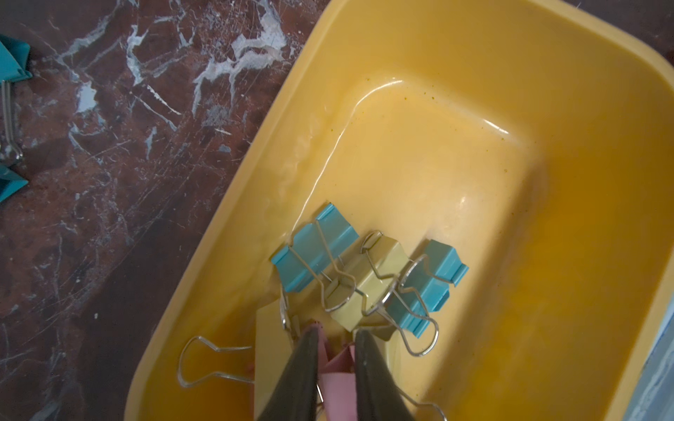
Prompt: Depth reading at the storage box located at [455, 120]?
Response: 15.7 cm

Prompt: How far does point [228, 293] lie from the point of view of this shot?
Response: 12.0 cm

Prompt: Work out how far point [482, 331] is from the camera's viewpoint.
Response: 14.4 cm

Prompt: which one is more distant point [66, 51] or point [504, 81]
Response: point [66, 51]

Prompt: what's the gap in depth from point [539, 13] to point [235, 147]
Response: 6.5 cm

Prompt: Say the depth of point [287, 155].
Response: 11.7 cm

